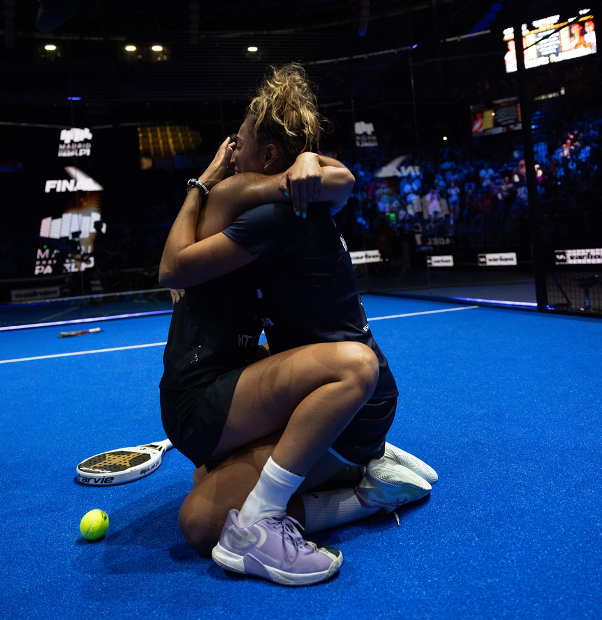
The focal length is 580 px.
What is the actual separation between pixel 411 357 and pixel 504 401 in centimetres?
128

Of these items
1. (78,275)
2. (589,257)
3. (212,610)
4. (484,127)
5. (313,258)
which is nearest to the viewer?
(212,610)

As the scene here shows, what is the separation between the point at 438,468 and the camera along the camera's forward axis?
212 centimetres

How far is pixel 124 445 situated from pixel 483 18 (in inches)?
227

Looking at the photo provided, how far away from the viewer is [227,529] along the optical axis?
1.54 meters

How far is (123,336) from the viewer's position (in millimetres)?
6391

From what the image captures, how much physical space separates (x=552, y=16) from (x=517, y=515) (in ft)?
15.6

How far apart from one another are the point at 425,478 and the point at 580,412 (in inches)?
40.6

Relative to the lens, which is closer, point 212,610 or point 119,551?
point 212,610

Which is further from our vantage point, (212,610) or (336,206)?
(336,206)

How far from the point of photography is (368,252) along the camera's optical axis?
9352 millimetres

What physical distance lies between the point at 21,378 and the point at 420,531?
12.1ft

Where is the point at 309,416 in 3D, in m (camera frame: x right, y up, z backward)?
(0.02, -0.28, -1.52)

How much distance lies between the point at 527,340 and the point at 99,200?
6.83 metres

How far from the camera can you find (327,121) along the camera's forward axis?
1.97 m

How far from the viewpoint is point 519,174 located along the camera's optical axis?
21.6 feet

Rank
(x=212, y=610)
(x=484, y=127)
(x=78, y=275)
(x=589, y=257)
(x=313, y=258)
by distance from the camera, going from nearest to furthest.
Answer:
(x=212, y=610) < (x=313, y=258) < (x=589, y=257) < (x=484, y=127) < (x=78, y=275)

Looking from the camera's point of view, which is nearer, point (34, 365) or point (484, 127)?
point (34, 365)

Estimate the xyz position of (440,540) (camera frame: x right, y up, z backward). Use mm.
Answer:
(383, -632, -1586)

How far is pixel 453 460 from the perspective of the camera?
7.13 ft

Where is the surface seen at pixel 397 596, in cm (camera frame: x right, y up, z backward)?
(22, -66, -134)

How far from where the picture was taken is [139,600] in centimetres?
142

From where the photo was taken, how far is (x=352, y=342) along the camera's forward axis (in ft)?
5.28
